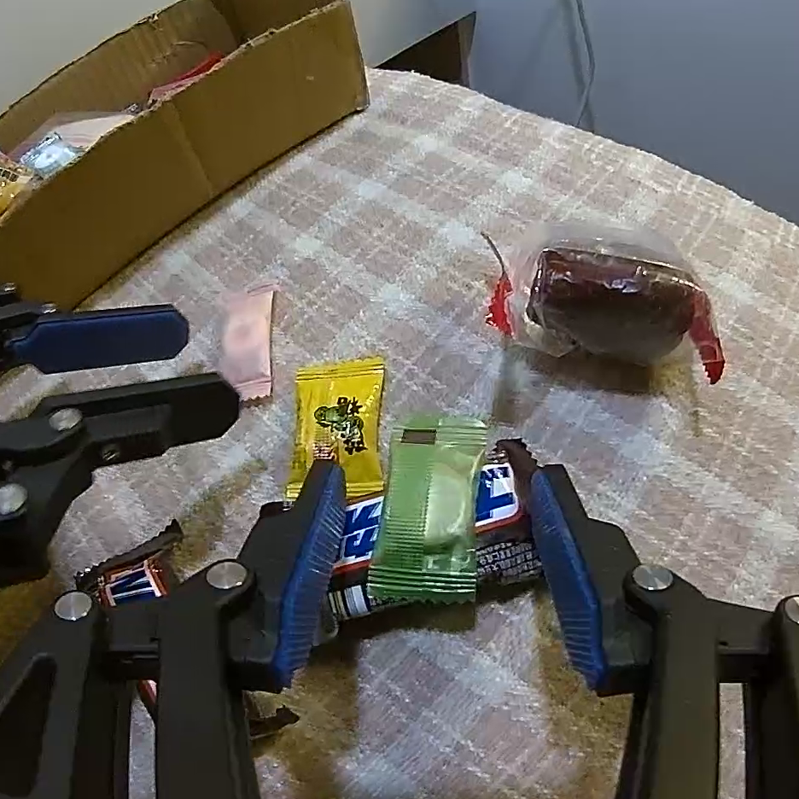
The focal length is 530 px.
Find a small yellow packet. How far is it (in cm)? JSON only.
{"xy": [341, 394], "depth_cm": 15.8}
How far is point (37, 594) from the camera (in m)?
0.129
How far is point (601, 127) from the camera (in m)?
0.647
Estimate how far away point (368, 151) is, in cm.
23.5
